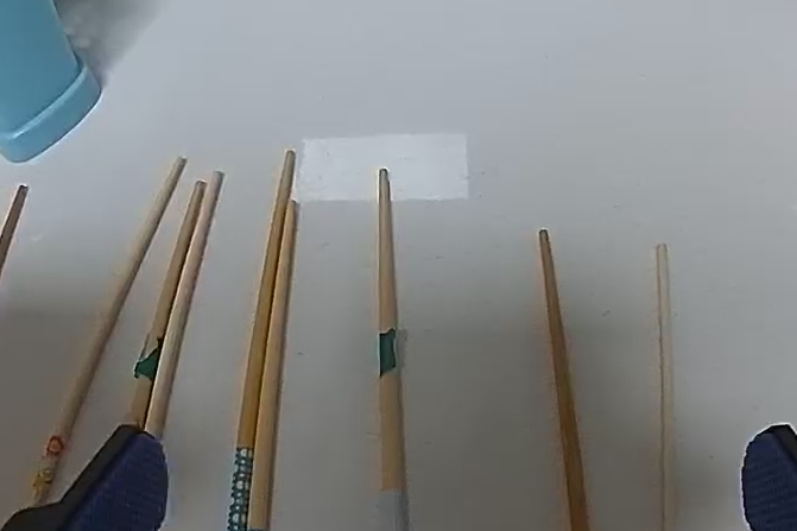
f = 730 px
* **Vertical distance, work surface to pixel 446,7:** 0.0 centimetres.
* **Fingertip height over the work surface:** 16.2 centimetres.
